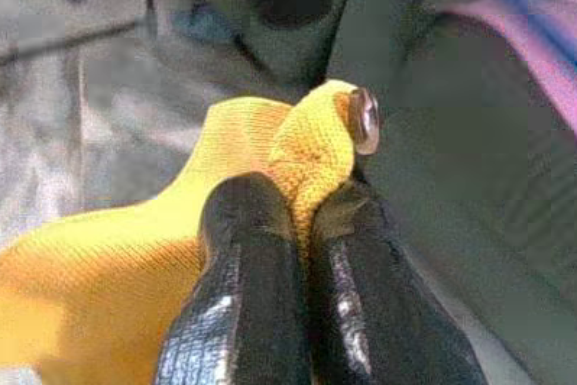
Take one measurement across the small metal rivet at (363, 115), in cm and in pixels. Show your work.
Actual size ≈ 1.1 cm
Opposite edges: (363, 89), (363, 154)
Size in pixels = 154 − 89 = 65 px
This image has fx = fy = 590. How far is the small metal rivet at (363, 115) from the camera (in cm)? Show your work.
Depth = focal length × actual size ÷ size in pixels = 590 × 1.1 ÷ 65 = 10.0 cm
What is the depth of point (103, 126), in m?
1.105
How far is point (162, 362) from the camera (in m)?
0.063
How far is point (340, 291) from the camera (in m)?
0.067
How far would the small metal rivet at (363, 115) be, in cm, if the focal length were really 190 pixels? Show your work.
Depth = focal length × actual size ÷ size in pixels = 190 × 1.1 ÷ 65 = 3.2 cm
